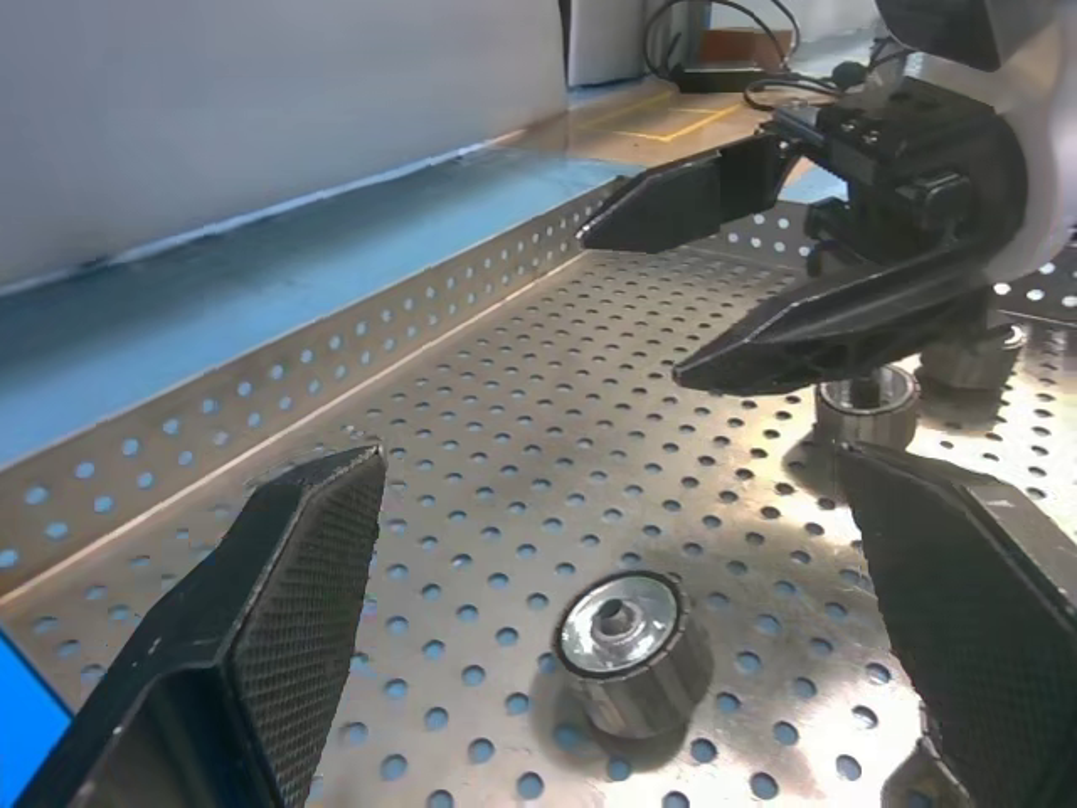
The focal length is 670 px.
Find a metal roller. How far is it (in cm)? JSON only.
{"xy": [630, 643], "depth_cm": 15.4}
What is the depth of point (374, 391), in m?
0.296
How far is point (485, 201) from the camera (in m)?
0.514
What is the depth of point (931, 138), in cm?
17.3
